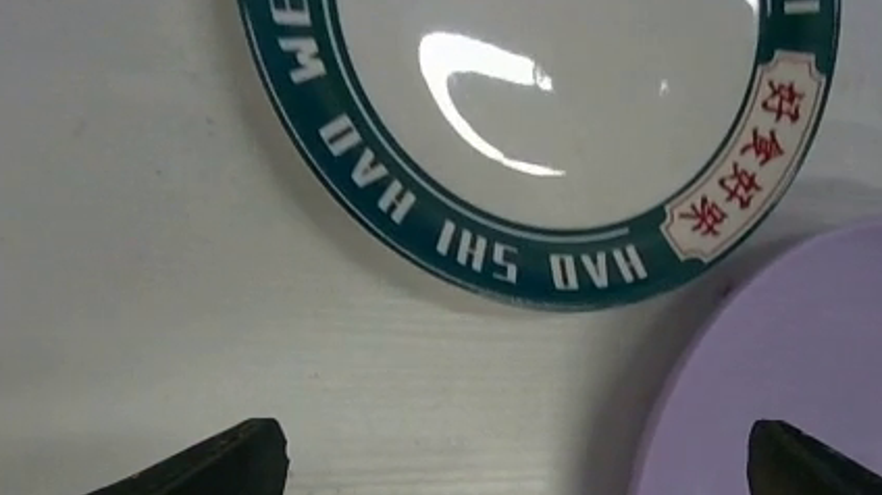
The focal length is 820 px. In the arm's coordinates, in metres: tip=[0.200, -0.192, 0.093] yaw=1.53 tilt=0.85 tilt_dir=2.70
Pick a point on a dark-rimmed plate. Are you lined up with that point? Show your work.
Dark-rimmed plate: at (533, 46)
Spot straight below the gripper: (408, 367)
Error right in the picture ≈ 0.037 m
Error up in the picture ≈ 0.092 m
Picture right, in the arm's axes = (cos(yaw), sin(yaw)) = (cos(1.53), sin(1.53)) = (0.041, 0.999)
Picture up, in the arm's axes = (-sin(yaw), cos(yaw)) = (-0.999, 0.041)
Move = error right × picture right + error up × picture up = 0.037 × (0.041, 0.999) + 0.092 × (-0.999, 0.041) = (-0.090, 0.041) m
New position = tip + move = (0.200, -0.192) + (-0.090, 0.041) = (0.110, -0.151) m
Distance to move = √((-0.090)² + 0.041²) = 0.099 m
Lined up (within 0.02 m)? 0.099 ≥ 0.02, so no
